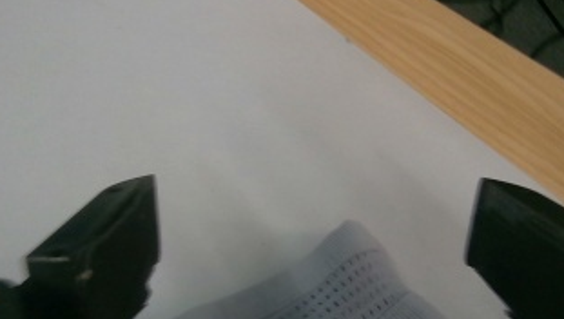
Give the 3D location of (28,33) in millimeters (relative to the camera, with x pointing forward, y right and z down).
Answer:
(245, -159, -79)

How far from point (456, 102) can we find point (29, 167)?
23.4 cm

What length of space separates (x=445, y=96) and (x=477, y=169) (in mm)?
66

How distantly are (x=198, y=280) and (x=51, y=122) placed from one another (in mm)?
120

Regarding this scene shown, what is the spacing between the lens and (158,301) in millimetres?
153

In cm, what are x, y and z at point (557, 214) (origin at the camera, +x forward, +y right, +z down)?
(7.5, 5.2, 1.1)

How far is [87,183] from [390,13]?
22.7 cm

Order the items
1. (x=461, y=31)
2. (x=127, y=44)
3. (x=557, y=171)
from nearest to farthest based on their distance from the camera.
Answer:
(x=557, y=171), (x=127, y=44), (x=461, y=31)

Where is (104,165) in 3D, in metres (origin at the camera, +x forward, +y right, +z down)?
(0.190, -0.086, 0.003)

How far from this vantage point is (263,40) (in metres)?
0.240

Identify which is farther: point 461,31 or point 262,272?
point 461,31

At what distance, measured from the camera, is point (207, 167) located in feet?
0.619

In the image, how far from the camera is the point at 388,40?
0.267 metres

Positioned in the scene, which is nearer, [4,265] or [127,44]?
[4,265]

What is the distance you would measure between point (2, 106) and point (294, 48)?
165 mm

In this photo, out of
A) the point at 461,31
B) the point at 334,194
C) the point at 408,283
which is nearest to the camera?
the point at 408,283

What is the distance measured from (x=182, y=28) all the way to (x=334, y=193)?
0.478 ft

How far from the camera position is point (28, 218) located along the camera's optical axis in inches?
6.83

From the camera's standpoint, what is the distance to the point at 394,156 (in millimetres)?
192

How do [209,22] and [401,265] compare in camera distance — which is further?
[209,22]

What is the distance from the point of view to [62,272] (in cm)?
6.0

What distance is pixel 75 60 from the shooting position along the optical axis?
0.231m

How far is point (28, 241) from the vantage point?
0.167 m
